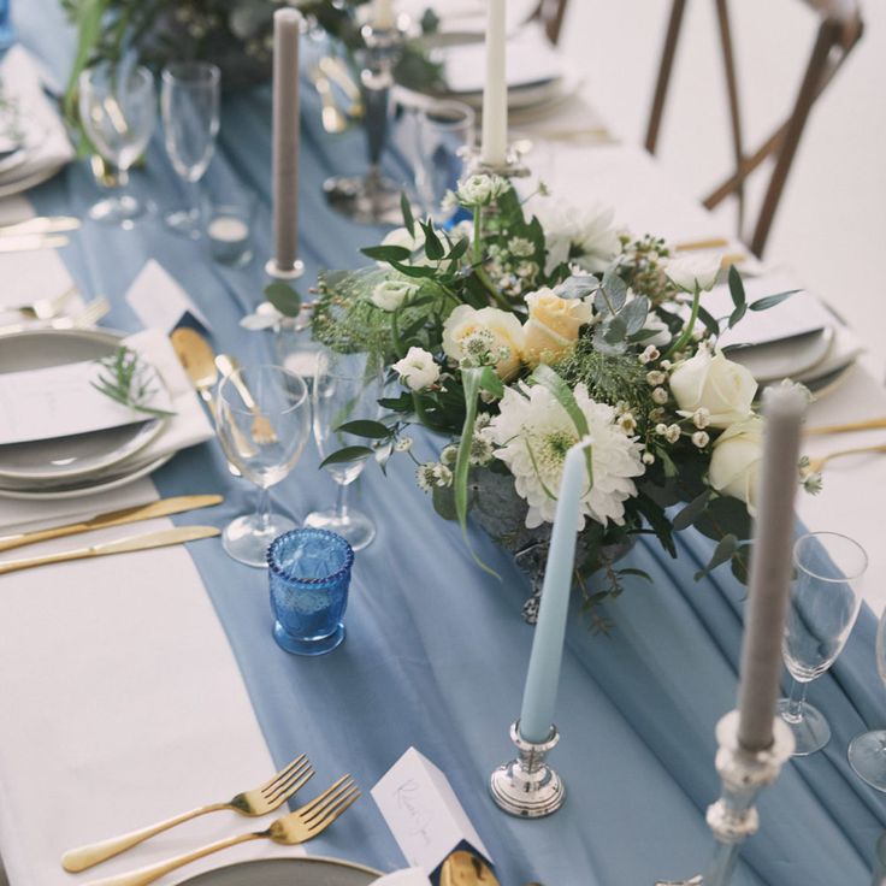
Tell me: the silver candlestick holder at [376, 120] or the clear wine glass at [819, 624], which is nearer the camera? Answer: The clear wine glass.
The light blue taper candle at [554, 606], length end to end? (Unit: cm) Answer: 20.2 centimeters.
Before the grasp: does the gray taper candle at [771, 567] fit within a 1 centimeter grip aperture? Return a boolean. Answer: False
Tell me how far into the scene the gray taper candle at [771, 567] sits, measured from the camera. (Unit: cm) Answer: 113.5 centimeters.
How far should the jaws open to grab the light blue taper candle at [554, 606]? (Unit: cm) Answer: 1.8 centimeters.
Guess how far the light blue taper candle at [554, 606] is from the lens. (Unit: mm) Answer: 1294 millimeters.
